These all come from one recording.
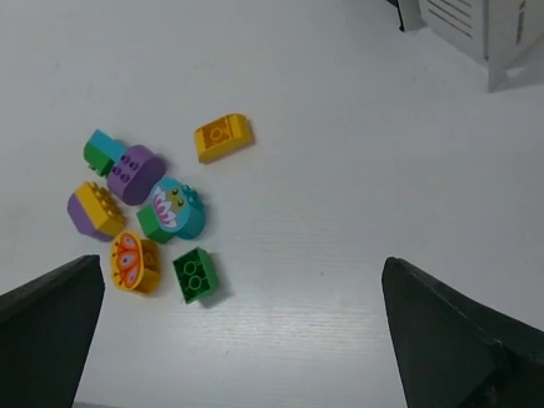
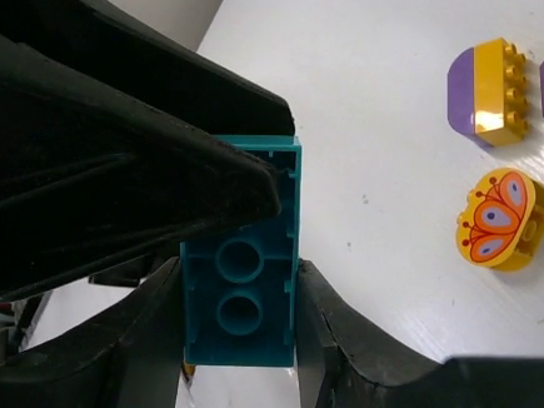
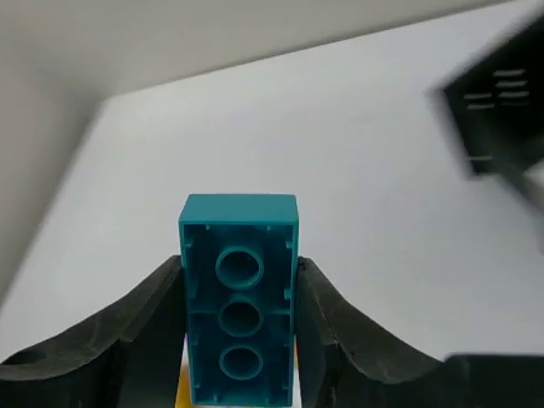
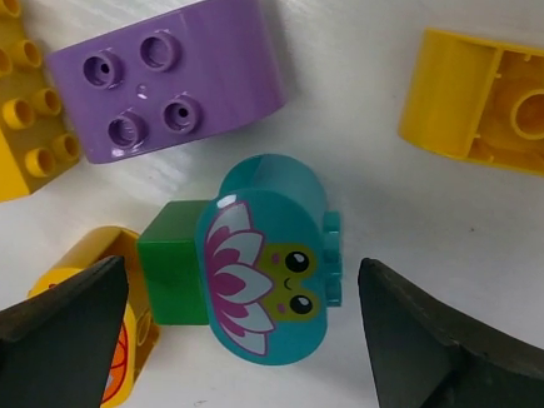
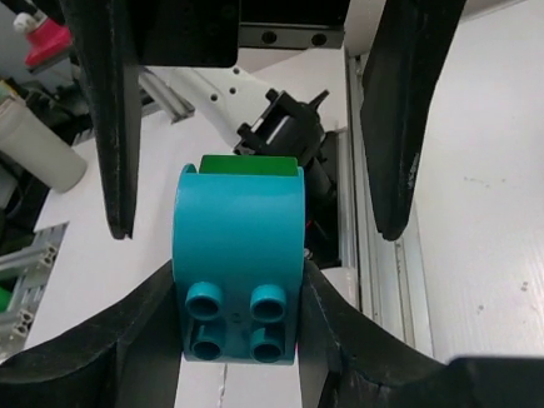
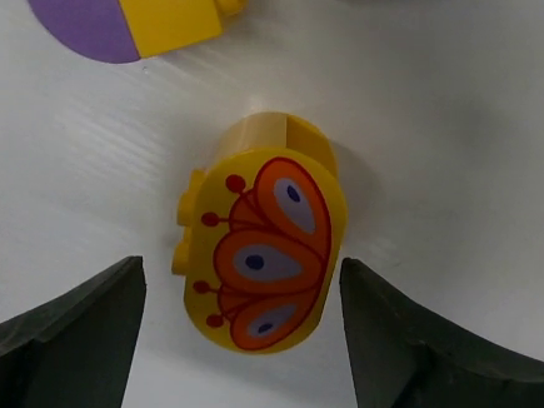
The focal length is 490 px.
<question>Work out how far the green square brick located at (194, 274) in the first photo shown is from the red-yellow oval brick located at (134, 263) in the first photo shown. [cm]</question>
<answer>around 6.5 cm</answer>
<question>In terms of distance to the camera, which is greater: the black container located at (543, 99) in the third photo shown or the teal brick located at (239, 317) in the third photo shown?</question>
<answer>the black container</answer>
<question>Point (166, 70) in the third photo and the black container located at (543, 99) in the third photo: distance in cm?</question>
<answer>around 60.4 cm</answer>
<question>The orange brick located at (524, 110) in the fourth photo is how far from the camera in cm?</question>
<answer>around 13.2 cm</answer>
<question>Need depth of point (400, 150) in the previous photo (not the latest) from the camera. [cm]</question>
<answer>around 14.7 cm</answer>
